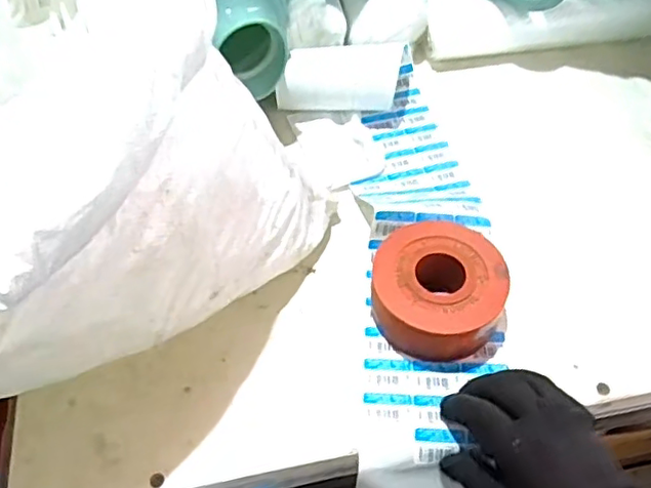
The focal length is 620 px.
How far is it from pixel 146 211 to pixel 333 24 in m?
0.385

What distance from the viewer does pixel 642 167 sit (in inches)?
22.68

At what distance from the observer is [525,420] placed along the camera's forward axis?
376mm

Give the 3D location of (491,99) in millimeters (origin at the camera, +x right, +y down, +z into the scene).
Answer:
(172, -149, 641)

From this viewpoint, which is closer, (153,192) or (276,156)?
(153,192)

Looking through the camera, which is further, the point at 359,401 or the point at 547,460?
the point at 359,401

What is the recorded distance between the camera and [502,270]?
45.7cm

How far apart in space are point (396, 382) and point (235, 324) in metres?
0.133

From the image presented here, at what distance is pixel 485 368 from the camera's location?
0.456 metres

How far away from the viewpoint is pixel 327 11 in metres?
0.644

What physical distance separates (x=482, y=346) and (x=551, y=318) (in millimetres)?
62

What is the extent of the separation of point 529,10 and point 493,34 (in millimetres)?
41

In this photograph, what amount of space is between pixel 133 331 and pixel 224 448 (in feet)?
0.359

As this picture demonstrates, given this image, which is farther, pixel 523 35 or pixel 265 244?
pixel 523 35

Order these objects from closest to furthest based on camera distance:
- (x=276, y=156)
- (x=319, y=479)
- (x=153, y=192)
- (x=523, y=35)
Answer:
(x=153, y=192) → (x=319, y=479) → (x=276, y=156) → (x=523, y=35)

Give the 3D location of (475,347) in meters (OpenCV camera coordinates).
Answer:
(0.111, 0.076, 0.460)

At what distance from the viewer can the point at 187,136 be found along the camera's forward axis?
0.377m

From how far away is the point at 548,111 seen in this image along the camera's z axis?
63.2 cm

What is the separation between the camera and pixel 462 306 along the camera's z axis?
441 millimetres

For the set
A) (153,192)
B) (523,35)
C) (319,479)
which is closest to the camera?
(153,192)

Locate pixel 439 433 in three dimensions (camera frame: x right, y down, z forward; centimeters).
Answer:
(7.8, 13.0, 42.6)

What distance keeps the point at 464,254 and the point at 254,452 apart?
208 mm

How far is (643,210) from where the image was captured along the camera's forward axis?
543 millimetres
